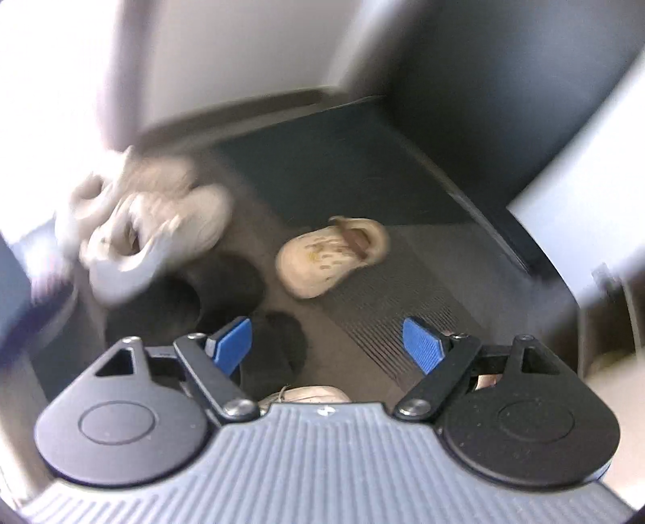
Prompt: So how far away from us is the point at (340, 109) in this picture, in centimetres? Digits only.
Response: 91

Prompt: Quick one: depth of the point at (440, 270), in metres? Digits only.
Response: 0.72

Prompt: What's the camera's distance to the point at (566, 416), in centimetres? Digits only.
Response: 5

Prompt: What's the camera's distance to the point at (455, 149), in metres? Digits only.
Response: 0.87

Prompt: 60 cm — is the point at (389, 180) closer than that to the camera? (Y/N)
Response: N.

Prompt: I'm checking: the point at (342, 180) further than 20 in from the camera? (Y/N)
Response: Y.

